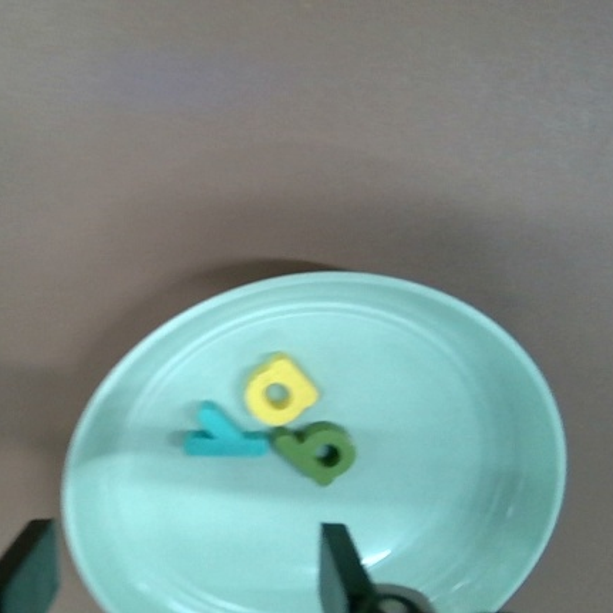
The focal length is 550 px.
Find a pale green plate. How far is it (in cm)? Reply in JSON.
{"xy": [452, 427], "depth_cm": 22.9}
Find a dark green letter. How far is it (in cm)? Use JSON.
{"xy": [317, 452], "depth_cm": 23.3}
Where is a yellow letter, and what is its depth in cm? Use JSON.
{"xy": [279, 391], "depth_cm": 22.2}
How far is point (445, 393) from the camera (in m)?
0.222
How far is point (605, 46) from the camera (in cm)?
18.6
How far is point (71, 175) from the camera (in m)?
0.194
